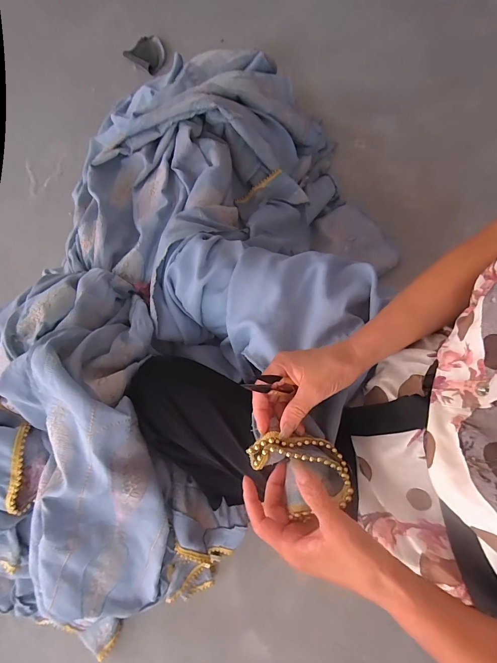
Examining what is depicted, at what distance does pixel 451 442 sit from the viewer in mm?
253

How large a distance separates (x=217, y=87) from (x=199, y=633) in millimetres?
1097

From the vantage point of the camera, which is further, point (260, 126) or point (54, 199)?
point (54, 199)

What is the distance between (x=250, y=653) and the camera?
609mm

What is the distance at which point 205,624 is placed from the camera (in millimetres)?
623

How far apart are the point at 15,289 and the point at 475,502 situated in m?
1.118

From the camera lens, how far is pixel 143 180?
2.110 feet

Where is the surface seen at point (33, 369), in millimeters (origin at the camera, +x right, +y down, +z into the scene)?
(-255, 45, 392)

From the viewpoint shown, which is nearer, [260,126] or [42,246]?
[260,126]

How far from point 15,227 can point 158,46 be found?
774mm

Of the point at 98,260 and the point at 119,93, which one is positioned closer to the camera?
the point at 98,260

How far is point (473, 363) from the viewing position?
0.270 meters

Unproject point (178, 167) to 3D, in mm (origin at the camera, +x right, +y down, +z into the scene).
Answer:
(-134, -314, 631)

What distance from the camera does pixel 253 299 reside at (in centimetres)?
43.5

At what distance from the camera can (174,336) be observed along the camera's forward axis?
1.672ft

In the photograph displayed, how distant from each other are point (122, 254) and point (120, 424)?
309 millimetres

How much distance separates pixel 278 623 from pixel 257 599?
2.21 inches

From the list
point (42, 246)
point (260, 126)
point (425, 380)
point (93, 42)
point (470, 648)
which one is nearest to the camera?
point (470, 648)

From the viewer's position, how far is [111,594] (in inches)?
18.97

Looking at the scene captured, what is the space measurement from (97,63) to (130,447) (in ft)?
4.369

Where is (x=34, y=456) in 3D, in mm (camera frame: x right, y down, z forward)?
(-293, 170, 452)

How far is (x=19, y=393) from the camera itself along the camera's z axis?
0.422 m

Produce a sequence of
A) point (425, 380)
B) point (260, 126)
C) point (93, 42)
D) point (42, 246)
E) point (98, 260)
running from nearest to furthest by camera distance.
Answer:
point (425, 380), point (98, 260), point (260, 126), point (42, 246), point (93, 42)
